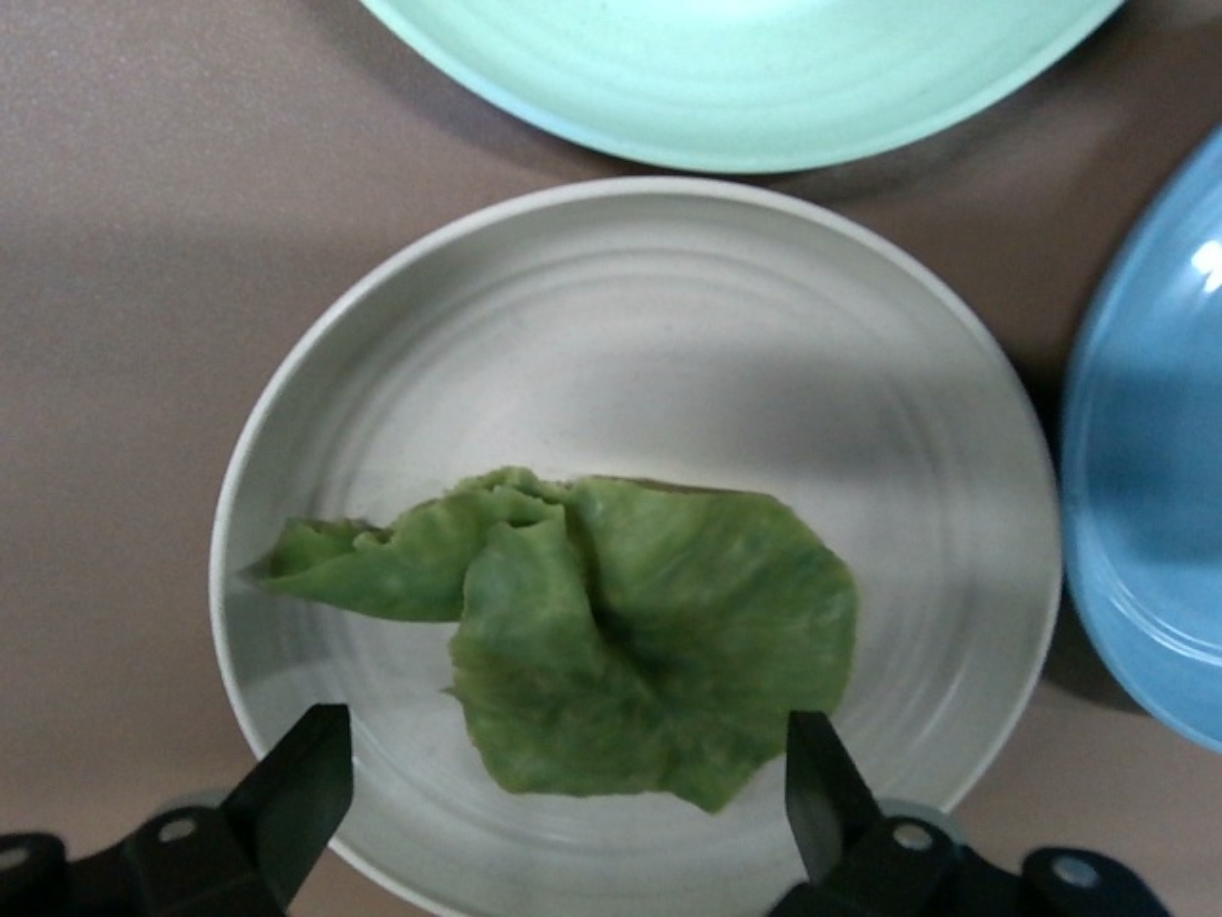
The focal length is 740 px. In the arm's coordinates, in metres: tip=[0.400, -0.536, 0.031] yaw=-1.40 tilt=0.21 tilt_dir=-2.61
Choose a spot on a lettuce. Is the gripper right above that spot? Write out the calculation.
Lettuce: at (631, 642)
Spot straight below the gripper: (569, 694)
Error right in the image ~ 0.015 m
Error up in the image ~ 0.012 m
Image right, in the arm's axes = (cos(yaw), sin(yaw)) = (cos(-1.40), sin(-1.40)) = (0.170, -0.985)
Image up, in the arm's axes = (-sin(yaw), cos(yaw)) = (0.985, 0.170)
Move = error right * image right + error up * image up = 0.015 * (0.170, -0.985) + 0.012 * (0.985, 0.170) = (0.014, -0.013) m
Target = tip + move = (0.400, -0.536) + (0.014, -0.013) = (0.414, -0.549) m
Length of the move = sqrt(0.014**2 + (-0.013)**2) = 0.019 m
Lined up (within 0.02 m)? 0.019 < 0.02, so yes
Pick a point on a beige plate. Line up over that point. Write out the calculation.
Beige plate: at (631, 287)
Spot straight below the gripper: (569, 694)
Error right in the image ~ 0.017 m
Error up in the image ~ 0.098 m
Image right, in the arm's axes = (cos(yaw), sin(yaw)) = (cos(-1.40), sin(-1.40)) = (0.170, -0.985)
Image up, in the arm's axes = (-sin(yaw), cos(yaw)) = (0.985, 0.170)
Move = error right * image right + error up * image up = 0.017 * (0.170, -0.985) + 0.098 * (0.985, 0.170) = (0.099, 0.000) m
Target = tip + move = (0.400, -0.536) + (0.099, 0.000) = (0.499, -0.536) m
Length of the move = sqrt(0.099**2 + 0.000**2) = 0.099 m
Lined up already (within 0.02 m)? 0.099 >= 0.02, so no
